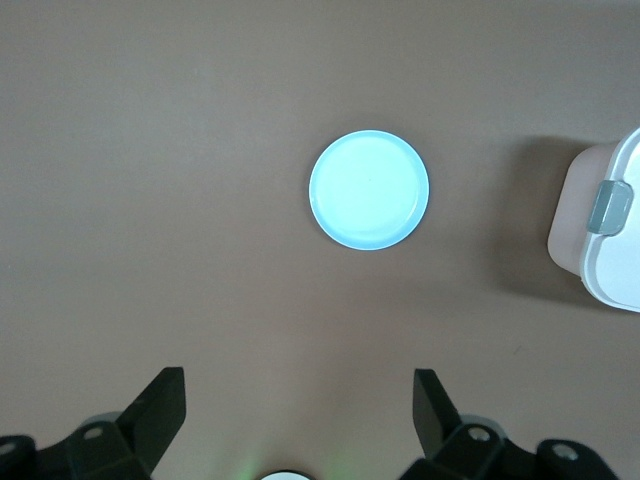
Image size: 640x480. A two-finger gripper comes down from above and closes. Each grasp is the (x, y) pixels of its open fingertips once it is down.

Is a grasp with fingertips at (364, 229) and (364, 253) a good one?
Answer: Yes

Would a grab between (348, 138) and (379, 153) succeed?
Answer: No

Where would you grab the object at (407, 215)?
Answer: [[386, 189], [436, 186]]

